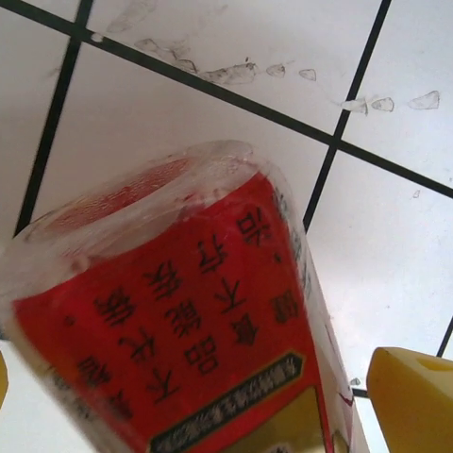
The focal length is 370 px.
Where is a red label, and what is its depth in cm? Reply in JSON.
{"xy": [184, 327], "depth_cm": 6.6}
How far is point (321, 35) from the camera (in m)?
0.134
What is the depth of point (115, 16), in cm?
11.4
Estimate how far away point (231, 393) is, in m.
0.072
